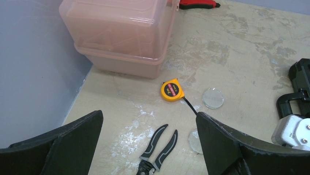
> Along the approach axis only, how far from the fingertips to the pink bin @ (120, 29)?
~20.0 cm
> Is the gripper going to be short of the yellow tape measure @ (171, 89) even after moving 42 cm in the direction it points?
no
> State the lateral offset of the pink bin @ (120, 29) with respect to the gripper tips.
left by 6.1 cm
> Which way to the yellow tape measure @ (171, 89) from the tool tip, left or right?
right
